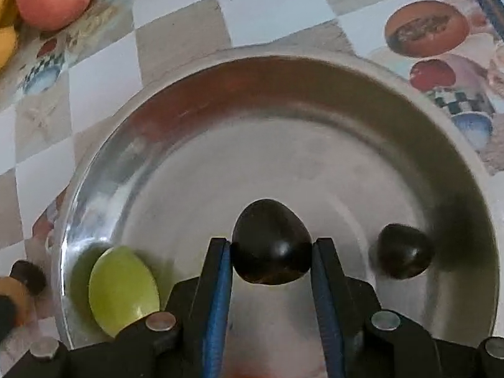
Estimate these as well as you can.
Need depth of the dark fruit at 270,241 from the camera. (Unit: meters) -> 0.112 meters
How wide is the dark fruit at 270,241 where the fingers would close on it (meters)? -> 0.025 meters
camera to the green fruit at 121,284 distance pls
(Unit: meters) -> 0.175 meters
